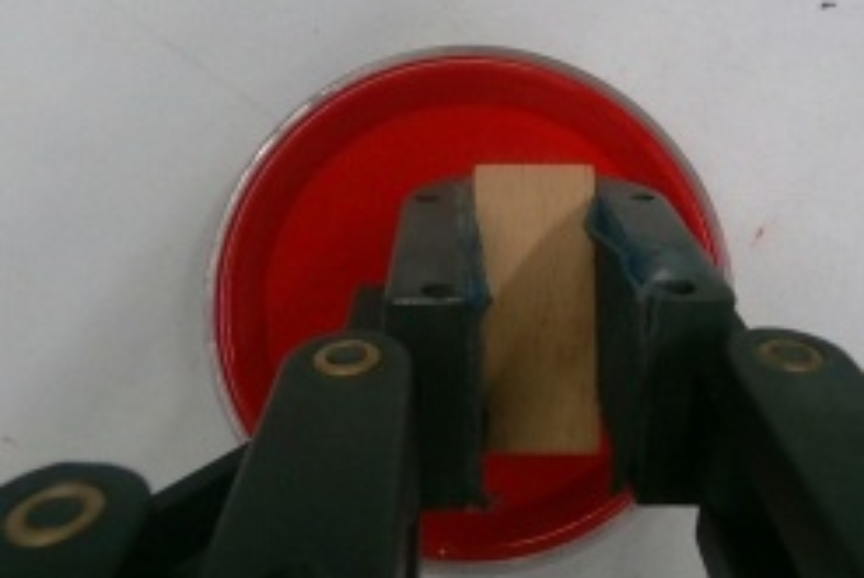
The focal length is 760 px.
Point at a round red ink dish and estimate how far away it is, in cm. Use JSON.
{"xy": [442, 110], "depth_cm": 11.7}
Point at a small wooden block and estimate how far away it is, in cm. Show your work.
Position in the image: (533, 197)
Edge pixels: (533, 165), (537, 449)
Apparent span = √((537 - 533)² + (449 - 165)²) = 284 px
Physical span ≈ 3.8 cm
Distance = focal length · physical span / apparent span = 760 · 3.8 / 284 = 10.2 cm
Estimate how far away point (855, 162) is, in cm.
13.0
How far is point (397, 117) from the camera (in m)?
0.116
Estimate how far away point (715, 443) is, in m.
0.081
